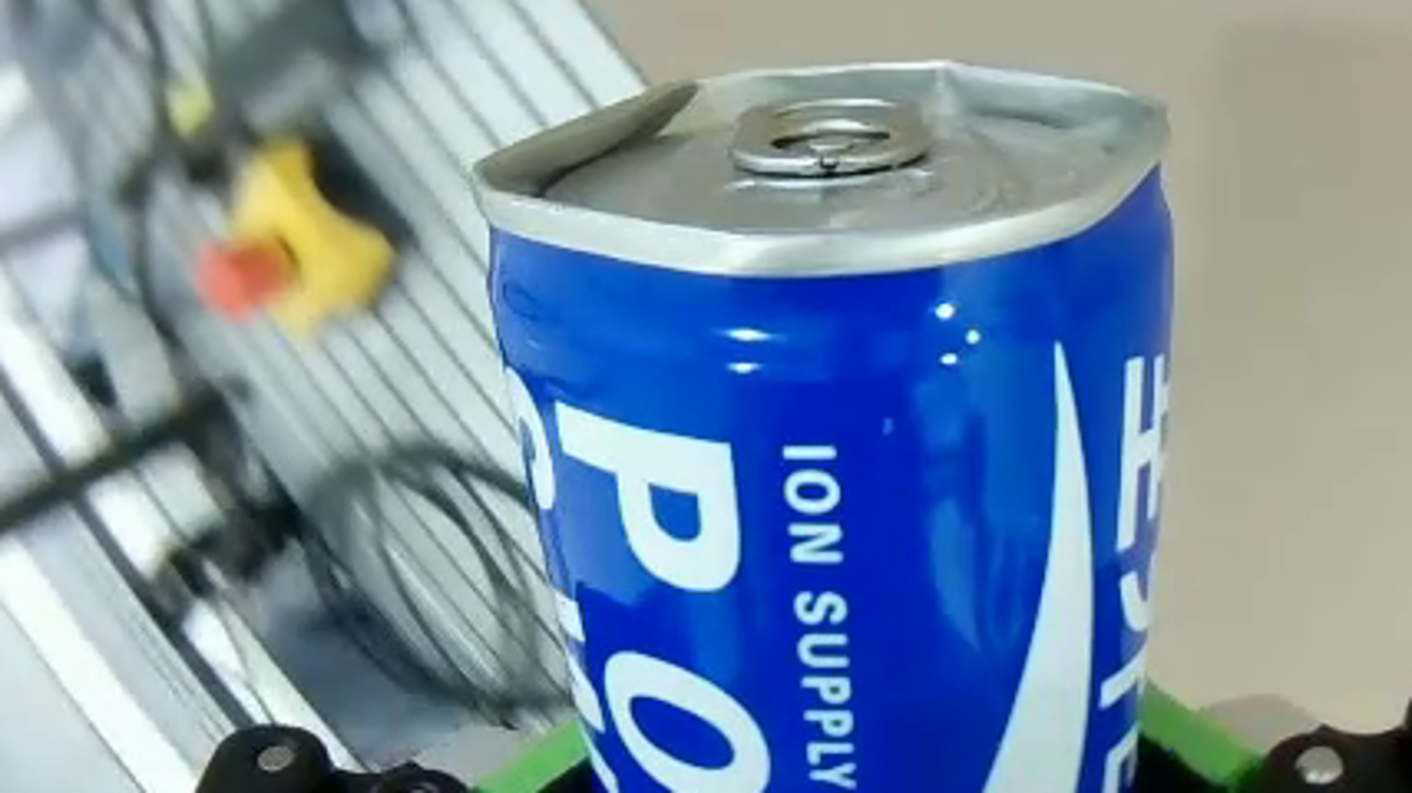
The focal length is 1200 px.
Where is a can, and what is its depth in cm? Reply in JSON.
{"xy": [834, 318], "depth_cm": 7.4}
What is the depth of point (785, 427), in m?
0.076
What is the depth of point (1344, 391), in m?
0.296
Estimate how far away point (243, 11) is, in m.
0.590
